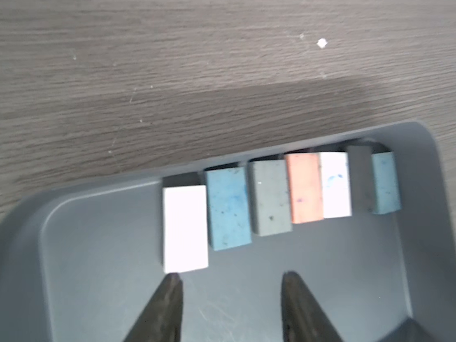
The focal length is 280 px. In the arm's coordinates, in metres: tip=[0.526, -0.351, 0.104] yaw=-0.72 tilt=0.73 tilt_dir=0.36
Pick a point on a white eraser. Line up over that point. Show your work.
White eraser: pixel (185, 235)
Going straight down, the gripper lands at: (181, 249)
Error right in the image ~ 0.002 m
Error up in the image ~ 0.007 m
Image right, in the arm's axes = (cos(yaw), sin(yaw)) = (cos(-0.72), sin(-0.72)) = (0.752, -0.659)
Image up, in the arm's axes = (-sin(yaw), cos(yaw)) = (0.659, 0.752)
Move = error right * image right + error up * image up = 0.002 * (0.752, -0.659) + 0.007 * (0.659, 0.752) = (0.006, 0.004) m
New position = tip + move = (0.526, -0.351) + (0.006, 0.004) = (0.532, -0.347) m
Length of the move = sqrt(0.006**2 + 0.004**2) = 0.007 m
Already lined up (within 0.02 m)? 0.007 < 0.02, so yes
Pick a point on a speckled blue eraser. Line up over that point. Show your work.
Speckled blue eraser: pixel (226, 182)
Going straight down, the gripper lands at: (181, 249)
Error right in the image ~ 0.026 m
Error up in the image ~ 0.035 m
Image right, in the arm's axes = (cos(yaw), sin(yaw)) = (cos(-0.72), sin(-0.72)) = (0.752, -0.659)
Image up, in the arm's axes = (-sin(yaw), cos(yaw)) = (0.659, 0.752)
Move = error right * image right + error up * image up = 0.026 * (0.752, -0.659) + 0.035 * (0.659, 0.752) = (0.043, 0.009) m
New position = tip + move = (0.526, -0.351) + (0.043, 0.009) = (0.569, -0.342) m
Length of the move = sqrt(0.043**2 + 0.009**2) = 0.044 m
Already lined up (within 0.02 m)? 0.044 >= 0.02, so no
